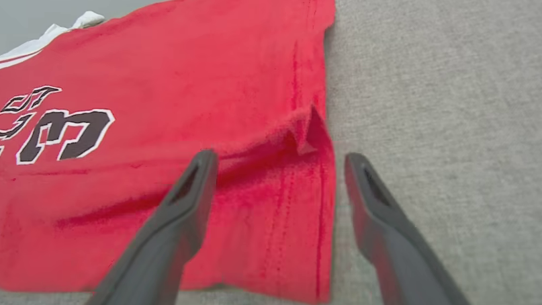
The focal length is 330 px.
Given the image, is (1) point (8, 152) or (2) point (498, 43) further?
(1) point (8, 152)

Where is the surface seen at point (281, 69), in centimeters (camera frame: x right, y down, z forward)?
(0.5, -4.3, 16.8)

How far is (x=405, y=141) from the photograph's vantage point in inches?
5.28

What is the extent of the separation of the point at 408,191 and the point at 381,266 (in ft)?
0.182

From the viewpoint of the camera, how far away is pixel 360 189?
8.8cm

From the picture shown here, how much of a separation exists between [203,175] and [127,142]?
4.44 inches

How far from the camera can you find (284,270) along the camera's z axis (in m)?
0.120

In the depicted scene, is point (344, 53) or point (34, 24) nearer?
point (344, 53)

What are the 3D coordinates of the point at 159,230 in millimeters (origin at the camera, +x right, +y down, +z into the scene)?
(-26, 18, 77)

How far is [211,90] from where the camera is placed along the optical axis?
191mm

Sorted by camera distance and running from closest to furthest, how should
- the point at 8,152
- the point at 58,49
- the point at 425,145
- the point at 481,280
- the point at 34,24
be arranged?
1. the point at 481,280
2. the point at 425,145
3. the point at 8,152
4. the point at 58,49
5. the point at 34,24

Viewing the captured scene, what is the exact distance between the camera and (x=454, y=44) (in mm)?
154

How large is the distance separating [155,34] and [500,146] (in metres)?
0.246

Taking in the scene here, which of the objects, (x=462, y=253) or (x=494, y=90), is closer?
(x=462, y=253)

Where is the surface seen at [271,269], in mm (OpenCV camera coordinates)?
(0, 43, 122)

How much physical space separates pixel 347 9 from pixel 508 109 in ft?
0.370

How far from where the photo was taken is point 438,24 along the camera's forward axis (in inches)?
6.50

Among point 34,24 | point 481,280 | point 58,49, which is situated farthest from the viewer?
point 34,24

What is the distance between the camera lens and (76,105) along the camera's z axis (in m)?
0.233

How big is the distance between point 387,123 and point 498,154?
0.044 m

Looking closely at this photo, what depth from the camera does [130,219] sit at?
0.526 feet

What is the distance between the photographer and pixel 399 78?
15.3cm
